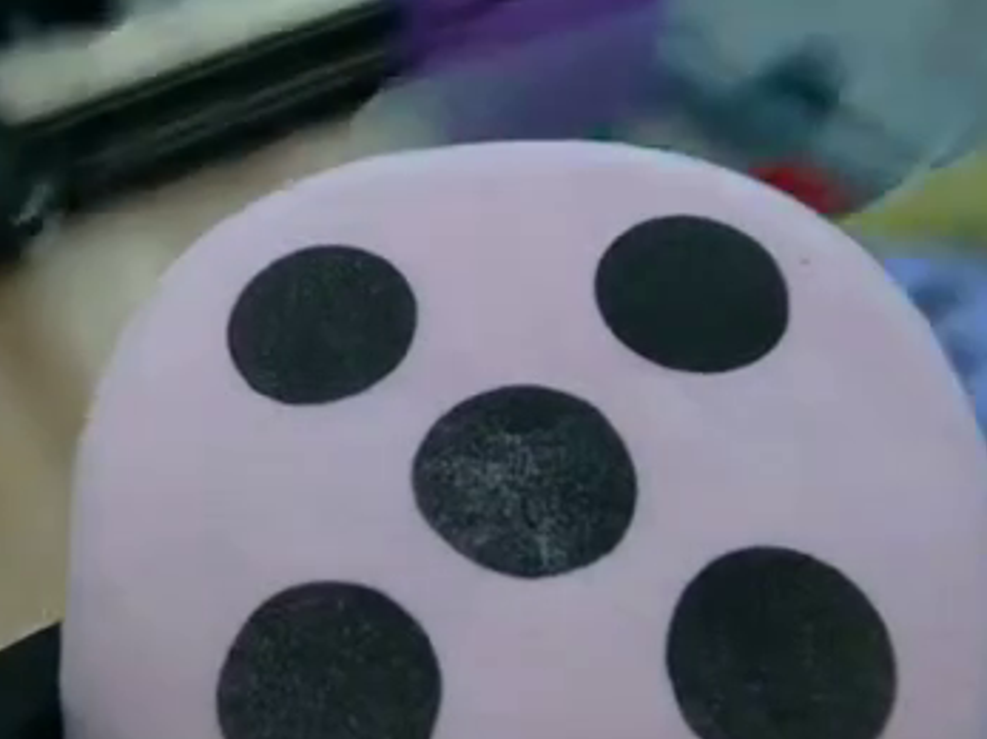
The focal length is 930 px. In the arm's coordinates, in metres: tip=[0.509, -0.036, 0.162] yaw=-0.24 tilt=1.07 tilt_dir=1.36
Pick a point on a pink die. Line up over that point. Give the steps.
Pink die: pixel (553, 649)
Going straight down, the gripper lands at: (520, 611)
Offset right in the image: about 0.000 m
Offset up in the image: about -0.026 m
Image right, in the arm's axes = (cos(yaw), sin(yaw)) = (cos(-0.24), sin(-0.24)) = (0.971, -0.238)
Image up, in the arm's axes = (-sin(yaw), cos(yaw)) = (0.238, 0.971)
Move = offset right * image right + offset up * image up = 0.000 * (0.971, -0.238) + (-0.026) * (0.238, 0.971) = (-0.006, -0.025) m
Goal = tip + move = (0.509, -0.036) + (-0.006, -0.025) = (0.503, -0.061) m
Distance to move = sqrt((-0.006)^2 + (-0.025)^2) = 0.026 m
Lined up to begin with (within 0.02 m)? 0.026 >= 0.02, so no
